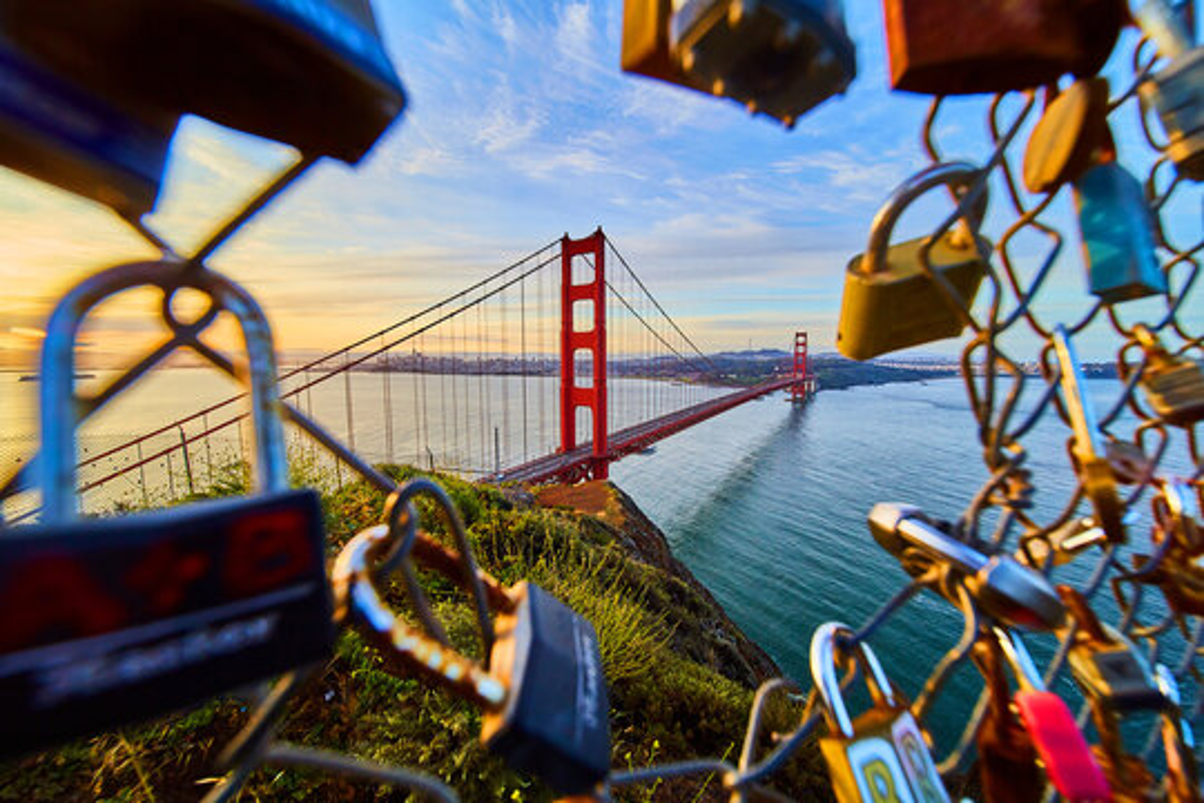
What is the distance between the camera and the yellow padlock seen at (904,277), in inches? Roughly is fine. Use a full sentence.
From where the picture was taken, the yellow padlock seen at (904,277) is about 7 inches away.
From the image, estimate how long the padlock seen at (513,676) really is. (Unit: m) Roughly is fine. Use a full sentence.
The longest visible dimension of the padlock seen at (513,676) is 0.07 metres.
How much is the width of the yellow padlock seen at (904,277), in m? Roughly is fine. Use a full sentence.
The estimated width of the yellow padlock seen at (904,277) is 0.03 metres.
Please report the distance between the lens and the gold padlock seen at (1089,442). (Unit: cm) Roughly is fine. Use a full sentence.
From the viewpoint of this photo, the gold padlock seen at (1089,442) is 20 centimetres away.
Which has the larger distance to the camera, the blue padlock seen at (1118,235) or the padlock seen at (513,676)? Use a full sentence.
Of the two, the blue padlock seen at (1118,235) and the padlock seen at (513,676), the farther is the blue padlock.
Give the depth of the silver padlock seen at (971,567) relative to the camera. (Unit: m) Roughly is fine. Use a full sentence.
The silver padlock seen at (971,567) is at a depth of 0.17 metres.
